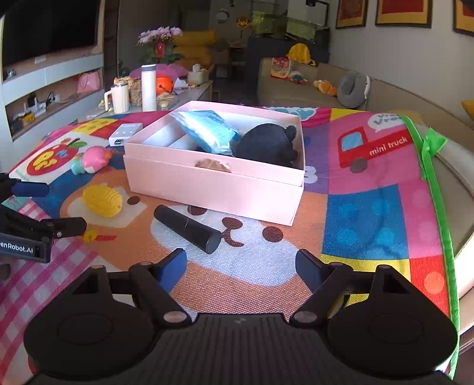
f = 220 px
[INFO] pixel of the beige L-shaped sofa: x=299, y=88
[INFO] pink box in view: Yes
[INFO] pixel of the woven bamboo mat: Not in the image
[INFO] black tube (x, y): x=187, y=229
